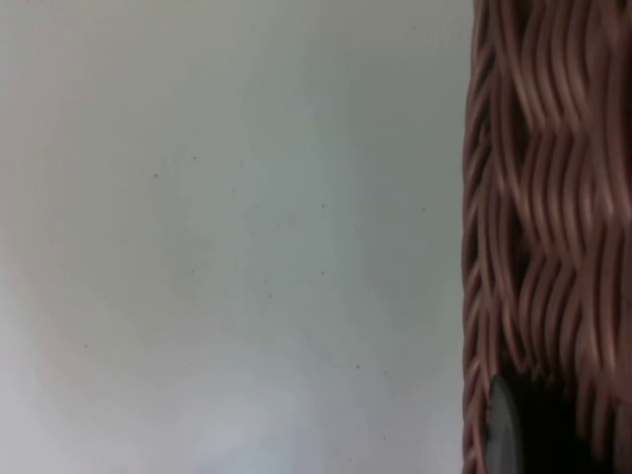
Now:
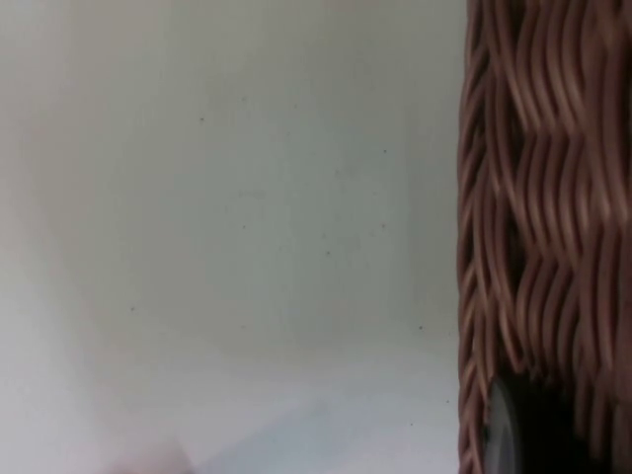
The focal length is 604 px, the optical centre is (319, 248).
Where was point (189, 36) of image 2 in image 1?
[145, 105]
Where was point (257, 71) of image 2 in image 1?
[206, 136]
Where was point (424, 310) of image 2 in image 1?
[360, 352]
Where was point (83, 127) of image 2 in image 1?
[45, 183]
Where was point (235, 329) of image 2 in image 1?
[182, 369]
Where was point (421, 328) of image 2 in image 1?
[357, 369]
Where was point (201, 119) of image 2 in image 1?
[155, 177]
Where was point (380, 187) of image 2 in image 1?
[318, 239]
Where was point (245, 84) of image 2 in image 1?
[195, 147]
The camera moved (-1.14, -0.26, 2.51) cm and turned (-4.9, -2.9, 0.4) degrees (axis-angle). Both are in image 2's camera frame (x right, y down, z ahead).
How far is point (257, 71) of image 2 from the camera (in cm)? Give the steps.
Match in image 1: (206, 136)
Lens distortion: small
Without the rotation = (206, 136) rotated by (4.9, 2.9, -0.4) degrees = (235, 83)
Parallax in x = 235 - 257 = -22 px
Pixels from centre = 235 - 319 = -84 px
Depth = (focal length * move right - pixels from centre * move ahead) / parallax = (604 * (-1.14) - (-84) * 2.51) / (-22) = (-688.56 - (-210.84)) / (-22) = -477.72 / (-22) = 21.7 cm
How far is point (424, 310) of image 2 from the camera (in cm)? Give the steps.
Match in image 1: (360, 352)
Lens distortion: small
Without the rotation = (360, 352) rotated by (4.9, 2.9, -0.4) degrees = (391, 299)
Parallax in x = 391 - 424 = -33 px
Pixels from centre = 391 - 319 = 72 px
Depth = (focal length * move right - pixels from centre * move ahead) / parallax = (604 * (-1.14) - 72 * 2.51) / (-33) = (-688.56 - 180.72) / (-33) = -869.28 / (-33) = 26.3 cm
